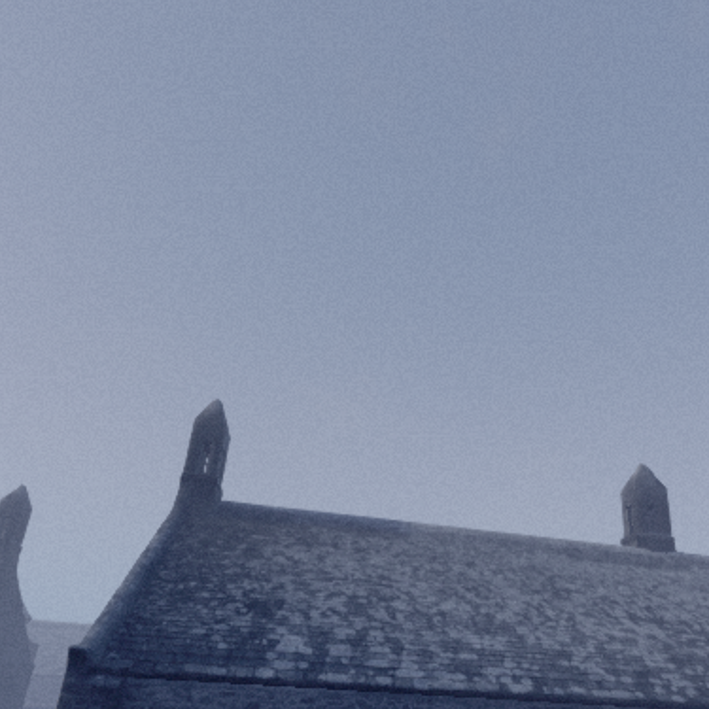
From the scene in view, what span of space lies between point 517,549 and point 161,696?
14136mm

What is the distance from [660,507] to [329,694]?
17951 millimetres

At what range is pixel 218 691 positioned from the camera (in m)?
14.2

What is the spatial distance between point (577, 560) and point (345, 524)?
9445 mm

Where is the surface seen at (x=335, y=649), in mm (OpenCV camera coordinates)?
(-514, 8241, 15551)

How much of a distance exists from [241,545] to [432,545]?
7045mm

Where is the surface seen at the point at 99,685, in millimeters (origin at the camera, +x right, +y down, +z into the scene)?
(-5946, 7922, 13754)

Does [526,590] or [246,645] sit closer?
[246,645]

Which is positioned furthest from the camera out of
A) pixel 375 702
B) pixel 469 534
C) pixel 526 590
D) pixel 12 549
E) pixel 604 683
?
pixel 12 549

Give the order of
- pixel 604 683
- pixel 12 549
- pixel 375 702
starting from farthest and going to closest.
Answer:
pixel 12 549 > pixel 604 683 > pixel 375 702

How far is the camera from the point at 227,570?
1864cm

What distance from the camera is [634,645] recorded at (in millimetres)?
17071

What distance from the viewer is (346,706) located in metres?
14.2

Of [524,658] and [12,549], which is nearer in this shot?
[524,658]

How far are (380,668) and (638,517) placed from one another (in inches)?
601

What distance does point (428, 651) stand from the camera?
52.0 ft

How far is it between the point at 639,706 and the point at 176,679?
1236cm

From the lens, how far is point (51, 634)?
7313 centimetres

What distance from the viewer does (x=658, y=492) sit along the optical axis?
25.3 meters

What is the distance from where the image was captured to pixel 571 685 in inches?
592

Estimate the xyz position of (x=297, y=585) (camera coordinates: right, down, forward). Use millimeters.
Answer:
(-1746, 7449, 18254)

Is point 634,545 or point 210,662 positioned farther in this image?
point 634,545

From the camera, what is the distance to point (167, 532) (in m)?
20.1
